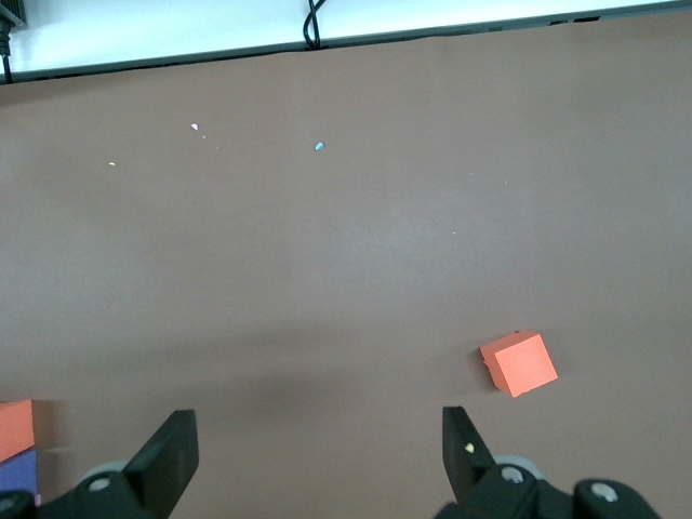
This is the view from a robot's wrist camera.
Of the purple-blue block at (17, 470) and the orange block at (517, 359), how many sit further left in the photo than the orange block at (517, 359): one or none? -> one
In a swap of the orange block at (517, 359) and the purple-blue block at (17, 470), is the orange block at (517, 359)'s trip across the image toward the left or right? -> left
